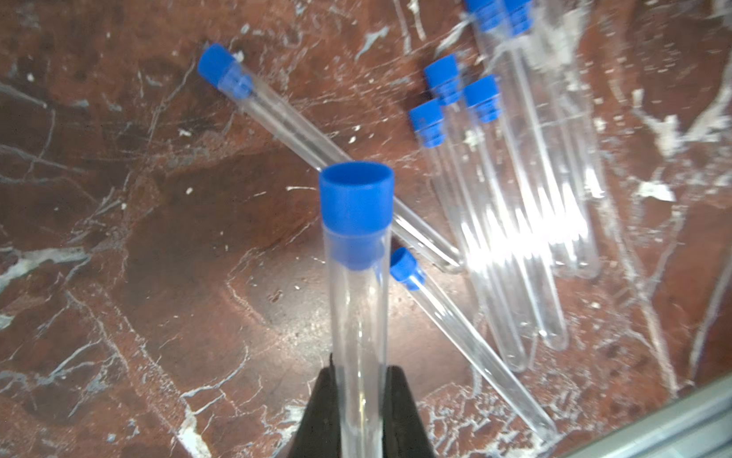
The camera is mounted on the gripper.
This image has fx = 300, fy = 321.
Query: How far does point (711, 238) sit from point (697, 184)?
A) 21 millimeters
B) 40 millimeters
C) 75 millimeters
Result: B
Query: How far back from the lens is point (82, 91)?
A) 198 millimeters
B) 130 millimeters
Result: B
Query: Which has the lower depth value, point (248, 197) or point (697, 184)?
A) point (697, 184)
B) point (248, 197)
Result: B
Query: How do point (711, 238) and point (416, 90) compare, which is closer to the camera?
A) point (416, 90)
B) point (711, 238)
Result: A
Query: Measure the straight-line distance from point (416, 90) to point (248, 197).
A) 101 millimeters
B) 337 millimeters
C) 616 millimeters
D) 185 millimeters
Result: A
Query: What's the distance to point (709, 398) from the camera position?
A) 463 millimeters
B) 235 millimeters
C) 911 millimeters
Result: B
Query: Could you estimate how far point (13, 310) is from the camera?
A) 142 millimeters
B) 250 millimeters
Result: A
